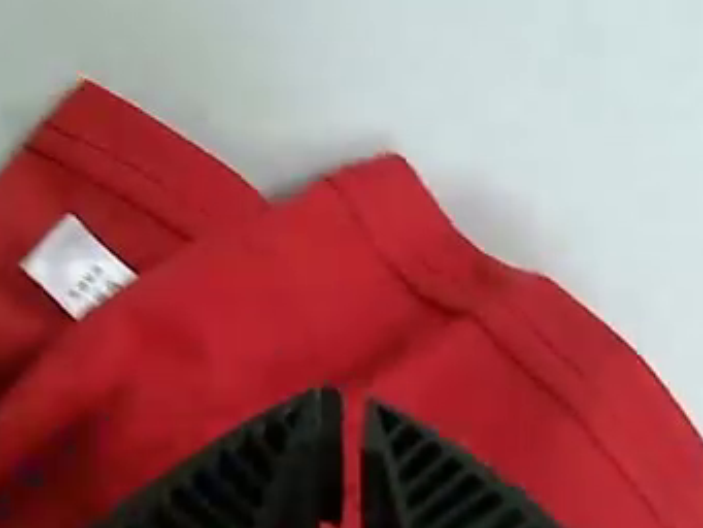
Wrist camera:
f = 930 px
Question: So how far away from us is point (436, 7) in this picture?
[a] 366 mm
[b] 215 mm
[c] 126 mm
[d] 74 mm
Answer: [b]

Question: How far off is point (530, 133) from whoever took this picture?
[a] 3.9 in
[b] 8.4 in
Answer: [b]

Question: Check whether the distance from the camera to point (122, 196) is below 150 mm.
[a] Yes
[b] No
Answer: [b]

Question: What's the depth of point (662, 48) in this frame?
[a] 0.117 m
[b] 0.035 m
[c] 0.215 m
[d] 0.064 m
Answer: [c]

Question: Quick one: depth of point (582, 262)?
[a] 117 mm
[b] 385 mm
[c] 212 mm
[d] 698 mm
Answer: [c]

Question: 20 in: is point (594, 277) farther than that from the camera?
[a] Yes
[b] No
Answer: [b]

